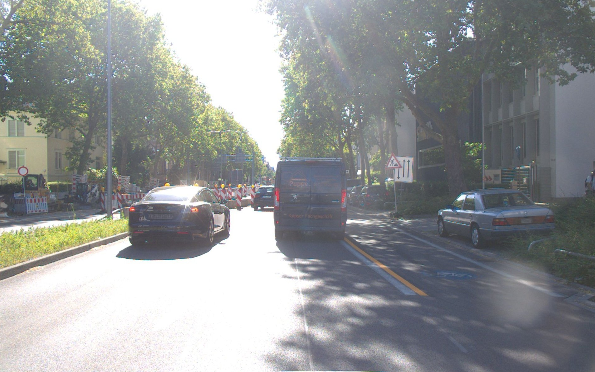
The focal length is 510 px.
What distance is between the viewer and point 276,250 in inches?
465

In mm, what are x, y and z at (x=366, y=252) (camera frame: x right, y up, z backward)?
(1629, -1488, -11922)

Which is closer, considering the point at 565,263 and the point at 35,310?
the point at 35,310

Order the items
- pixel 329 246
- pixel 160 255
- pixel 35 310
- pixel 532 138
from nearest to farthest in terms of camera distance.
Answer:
pixel 35 310, pixel 160 255, pixel 329 246, pixel 532 138

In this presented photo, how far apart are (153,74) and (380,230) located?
113ft

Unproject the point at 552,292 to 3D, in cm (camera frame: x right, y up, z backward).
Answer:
(387, -154, -766)

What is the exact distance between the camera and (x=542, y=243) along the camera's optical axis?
10970 mm

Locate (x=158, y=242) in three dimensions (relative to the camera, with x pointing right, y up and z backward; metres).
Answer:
(-3.17, -1.24, -11.59)

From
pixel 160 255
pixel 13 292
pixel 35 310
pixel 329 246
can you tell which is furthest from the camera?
pixel 329 246

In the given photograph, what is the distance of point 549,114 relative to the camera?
105 ft

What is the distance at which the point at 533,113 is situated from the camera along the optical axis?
33.2 metres

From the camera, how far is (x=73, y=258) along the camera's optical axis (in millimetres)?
10572

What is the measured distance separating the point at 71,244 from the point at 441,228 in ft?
35.2

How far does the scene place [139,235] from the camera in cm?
1134

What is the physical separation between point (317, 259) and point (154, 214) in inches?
150

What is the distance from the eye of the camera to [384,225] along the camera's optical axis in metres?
19.9

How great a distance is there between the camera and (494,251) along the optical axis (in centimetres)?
1212

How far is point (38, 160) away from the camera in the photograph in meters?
59.8

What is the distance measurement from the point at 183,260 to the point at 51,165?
57.3 meters

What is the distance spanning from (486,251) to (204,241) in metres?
6.82

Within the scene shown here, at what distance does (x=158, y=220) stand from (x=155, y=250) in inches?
35.3

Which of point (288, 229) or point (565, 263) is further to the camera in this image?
point (288, 229)

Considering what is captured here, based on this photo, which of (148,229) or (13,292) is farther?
(148,229)
